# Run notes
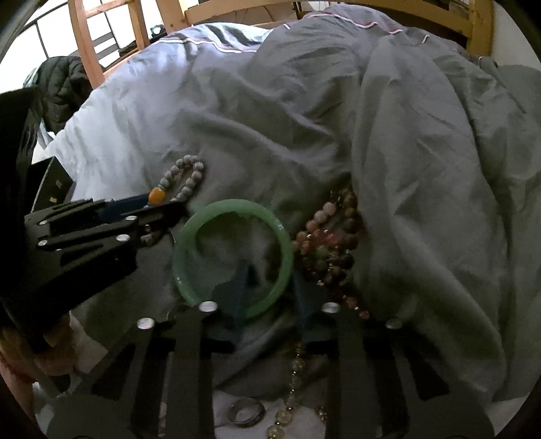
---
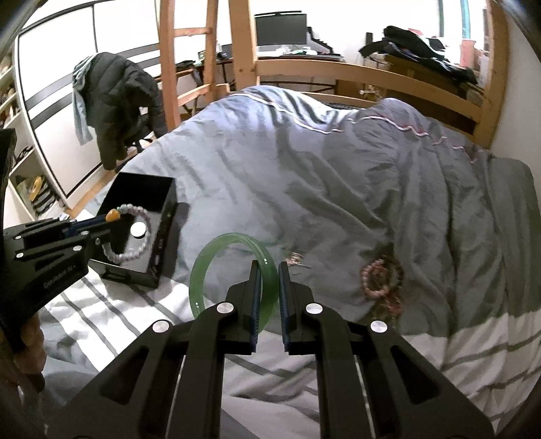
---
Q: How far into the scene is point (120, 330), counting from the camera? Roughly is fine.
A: 0.21 m, roughly.
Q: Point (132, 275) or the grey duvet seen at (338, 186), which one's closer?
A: Point (132, 275) is the nearer one.
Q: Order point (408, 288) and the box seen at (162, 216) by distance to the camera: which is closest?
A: The nearer one is point (408, 288).
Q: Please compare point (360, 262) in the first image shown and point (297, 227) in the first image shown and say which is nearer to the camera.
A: Point (360, 262) in the first image shown is closer.
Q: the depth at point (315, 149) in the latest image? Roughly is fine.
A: 0.44 m.
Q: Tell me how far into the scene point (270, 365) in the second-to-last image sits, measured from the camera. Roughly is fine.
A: Around 0.09 m.
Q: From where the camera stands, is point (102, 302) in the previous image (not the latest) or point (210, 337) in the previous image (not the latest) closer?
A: Point (210, 337) in the previous image (not the latest) is the nearer one.
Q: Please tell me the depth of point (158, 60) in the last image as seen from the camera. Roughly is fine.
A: Estimated at 1.74 m.
